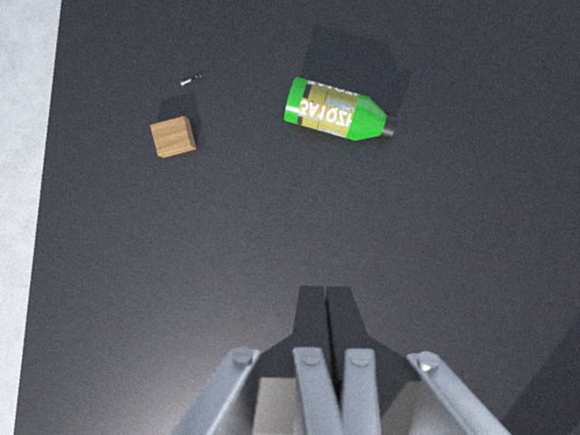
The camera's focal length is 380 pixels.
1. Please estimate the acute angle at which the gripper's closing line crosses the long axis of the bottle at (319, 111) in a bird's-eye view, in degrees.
15
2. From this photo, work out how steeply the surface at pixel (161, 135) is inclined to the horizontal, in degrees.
0
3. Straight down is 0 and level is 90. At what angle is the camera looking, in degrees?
3
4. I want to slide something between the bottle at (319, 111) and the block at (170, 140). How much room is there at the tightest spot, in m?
0.120
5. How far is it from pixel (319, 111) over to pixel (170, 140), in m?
0.188
